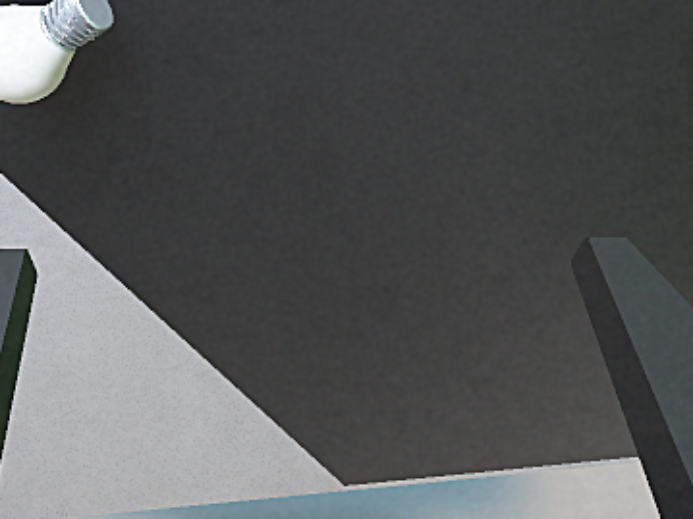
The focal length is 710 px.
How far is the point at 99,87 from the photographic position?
401 millimetres

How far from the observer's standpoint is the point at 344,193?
1.669 feet

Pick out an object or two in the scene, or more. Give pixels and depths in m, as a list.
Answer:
- bulb [33,43]: 0.320 m

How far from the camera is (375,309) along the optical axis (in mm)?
663

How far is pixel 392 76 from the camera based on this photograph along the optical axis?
1.353 feet

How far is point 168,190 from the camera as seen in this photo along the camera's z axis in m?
0.491
